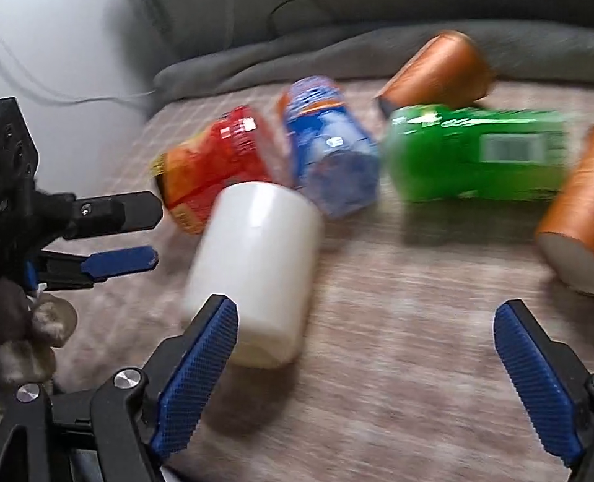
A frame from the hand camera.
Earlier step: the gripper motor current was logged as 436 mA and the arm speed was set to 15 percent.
### how far apart the spot at (546, 52) and the surface at (549, 167)
[centimeters] Just the number.
15.8

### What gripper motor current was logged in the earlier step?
436 mA

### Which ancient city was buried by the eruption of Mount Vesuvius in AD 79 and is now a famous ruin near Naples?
The city was Pompeii.

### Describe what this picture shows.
Black gripper fingers with blue pads reach over a cloth-like surface holding a white cylinder, a red and yellow can, a blue can, a shiny green object and orange-brown cylinders.

### how far apart the surface at (325, 200) and the surface at (386, 265)
[centimeters] Just the number.
6.0

### What's the distance between the surface at (363, 55) and the surface at (103, 245)? [centimeters] Just the number.
34.5

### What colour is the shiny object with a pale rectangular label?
Bright green

